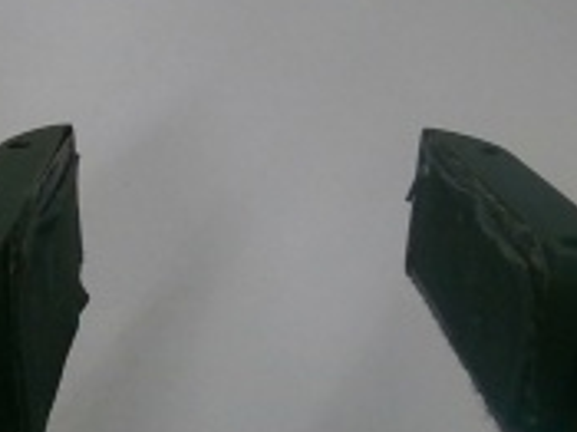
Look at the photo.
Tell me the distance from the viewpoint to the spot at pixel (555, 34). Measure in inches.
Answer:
Looking through the camera, the spot at pixel (555, 34) is about 8.9 in away.
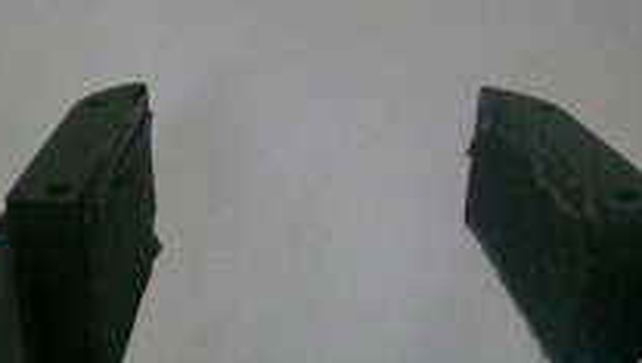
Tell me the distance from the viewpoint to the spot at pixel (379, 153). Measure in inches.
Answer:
Looking through the camera, the spot at pixel (379, 153) is about 8.2 in away.
